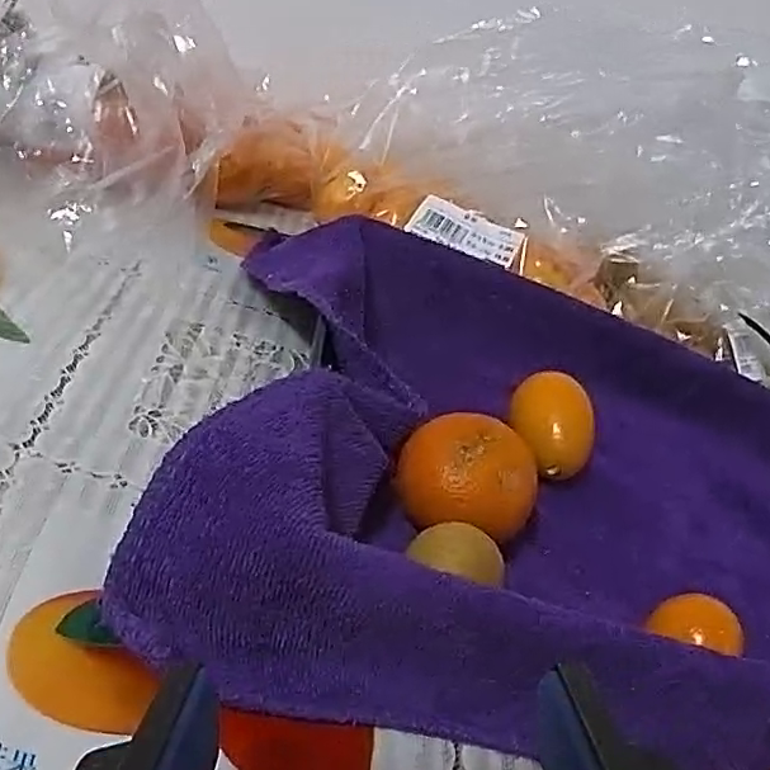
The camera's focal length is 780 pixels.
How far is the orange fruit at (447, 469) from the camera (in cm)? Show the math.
True span ≈ 4.1 cm
Opposite edges: (398, 460), (537, 487)
Span in the image = √((537 − 398)² + (487 − 460)²) = 142 px
Depth = focal length × true span / span in the image = 780 × 4.1 / 142 = 22.5 cm
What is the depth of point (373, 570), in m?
0.162
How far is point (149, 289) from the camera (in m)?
0.286
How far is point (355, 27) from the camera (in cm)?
41.9
